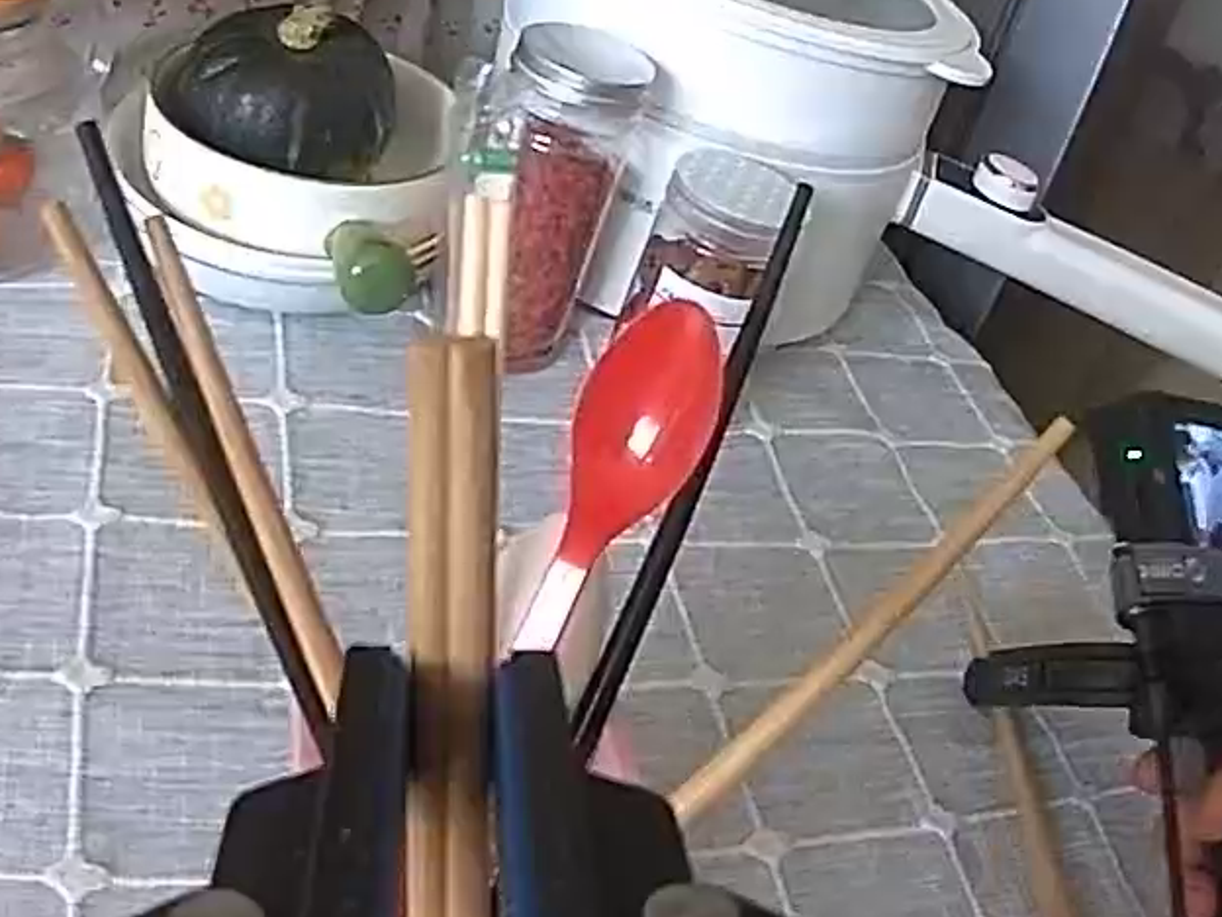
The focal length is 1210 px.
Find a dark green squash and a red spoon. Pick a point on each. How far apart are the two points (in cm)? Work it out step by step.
Dark green squash: pixel (286, 85), depth ≈ 50.3 cm
Red spoon: pixel (647, 412), depth ≈ 23.6 cm
Difference in the image plane ≈ 17.2 cm
Depth difference = 50.3 - 23.6 = 26.7 cm
Distance = √(difference in the image plane² + depth difference²) = √(17.2² + 26.7²) = 31.8 cm
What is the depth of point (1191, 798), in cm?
28.7
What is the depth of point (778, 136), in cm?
49.8
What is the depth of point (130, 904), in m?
0.302
